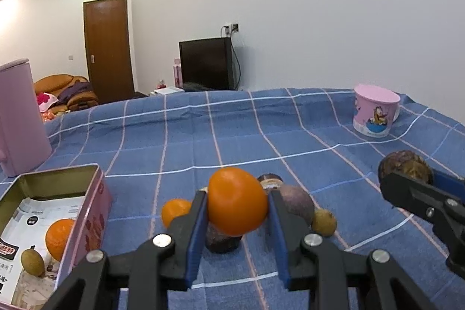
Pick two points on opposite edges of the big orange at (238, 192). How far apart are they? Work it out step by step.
Actual size ≈ 3.6 cm
Edge pixels: (238, 168), (238, 236)
Size in the image = 236 - 168 = 68 px
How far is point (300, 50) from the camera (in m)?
1.277
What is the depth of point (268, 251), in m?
0.184
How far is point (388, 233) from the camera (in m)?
0.179
